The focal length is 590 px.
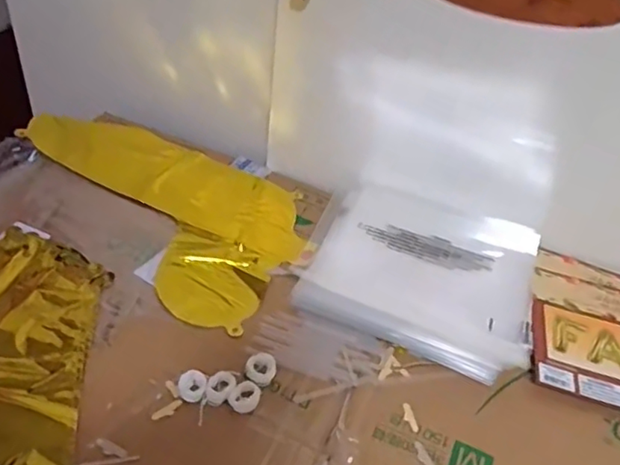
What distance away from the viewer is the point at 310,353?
0.55m

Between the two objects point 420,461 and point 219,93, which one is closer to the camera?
point 420,461

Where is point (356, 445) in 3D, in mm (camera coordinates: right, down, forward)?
(38, 175, 487)

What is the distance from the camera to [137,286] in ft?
1.90

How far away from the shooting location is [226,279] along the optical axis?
60.2cm

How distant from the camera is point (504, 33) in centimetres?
63.2

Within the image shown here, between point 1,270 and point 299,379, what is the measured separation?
1.045ft

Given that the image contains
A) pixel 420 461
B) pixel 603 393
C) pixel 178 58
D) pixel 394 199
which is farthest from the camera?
pixel 178 58

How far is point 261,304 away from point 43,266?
8.69 inches

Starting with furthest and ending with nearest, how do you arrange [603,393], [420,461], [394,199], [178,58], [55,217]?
[178,58]
[394,199]
[55,217]
[603,393]
[420,461]

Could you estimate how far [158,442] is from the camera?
1.529ft

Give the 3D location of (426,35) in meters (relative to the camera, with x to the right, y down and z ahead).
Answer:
(0.127, -0.215, 0.657)

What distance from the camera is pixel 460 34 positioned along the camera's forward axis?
644 mm

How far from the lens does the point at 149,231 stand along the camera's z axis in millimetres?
641

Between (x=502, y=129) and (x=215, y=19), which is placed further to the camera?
(x=215, y=19)

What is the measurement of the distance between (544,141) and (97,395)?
1.728 ft

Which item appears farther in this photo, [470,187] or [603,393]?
[470,187]

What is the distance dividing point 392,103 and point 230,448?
0.42 m

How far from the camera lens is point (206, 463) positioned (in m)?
0.46

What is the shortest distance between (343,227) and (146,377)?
0.891ft

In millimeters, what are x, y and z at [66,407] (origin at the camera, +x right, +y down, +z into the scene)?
(-202, 145, 482)

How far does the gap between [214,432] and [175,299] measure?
147 mm

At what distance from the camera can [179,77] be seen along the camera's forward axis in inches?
32.06
